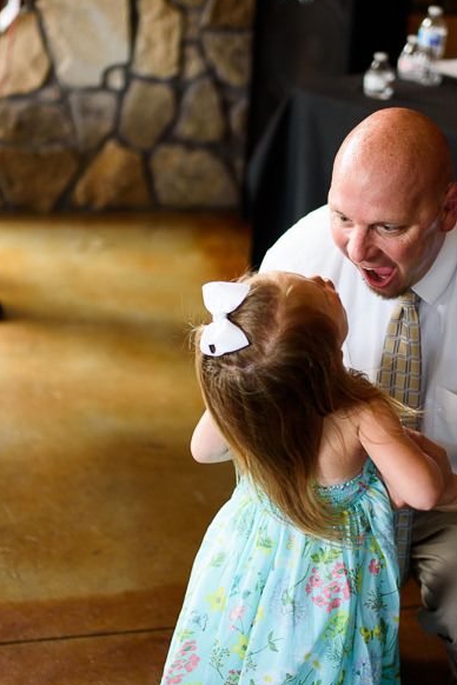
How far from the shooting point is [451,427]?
1.79 meters

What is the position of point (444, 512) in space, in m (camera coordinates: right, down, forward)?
(0.33, 0.26, 1.77)

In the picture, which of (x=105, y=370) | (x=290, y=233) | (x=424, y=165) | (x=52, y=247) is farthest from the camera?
(x=52, y=247)

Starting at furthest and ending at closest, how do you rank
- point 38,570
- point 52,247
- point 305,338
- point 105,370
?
point 52,247 > point 105,370 > point 38,570 > point 305,338

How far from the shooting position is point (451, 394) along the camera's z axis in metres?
1.77

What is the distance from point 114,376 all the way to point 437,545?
1.47m

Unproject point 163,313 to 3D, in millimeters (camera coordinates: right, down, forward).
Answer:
(-199, -89, 3484)

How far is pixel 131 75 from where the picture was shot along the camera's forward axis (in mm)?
4165

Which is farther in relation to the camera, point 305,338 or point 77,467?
point 77,467

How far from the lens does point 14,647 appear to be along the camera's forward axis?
2059 millimetres

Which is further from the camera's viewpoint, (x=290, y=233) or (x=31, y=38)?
(x=31, y=38)

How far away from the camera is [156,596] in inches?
87.0

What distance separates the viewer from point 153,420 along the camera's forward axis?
2.87 metres

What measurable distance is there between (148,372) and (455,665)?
150 cm

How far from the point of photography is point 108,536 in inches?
94.2

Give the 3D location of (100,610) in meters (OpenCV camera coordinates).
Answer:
(-0.24, 0.50, 2.17)

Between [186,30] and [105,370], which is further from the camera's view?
[186,30]

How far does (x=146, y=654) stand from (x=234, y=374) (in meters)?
0.93

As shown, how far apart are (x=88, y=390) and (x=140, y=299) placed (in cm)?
65

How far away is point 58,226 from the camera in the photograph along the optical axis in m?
4.17

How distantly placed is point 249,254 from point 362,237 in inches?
86.8

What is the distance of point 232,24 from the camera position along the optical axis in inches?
165

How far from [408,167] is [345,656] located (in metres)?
0.65
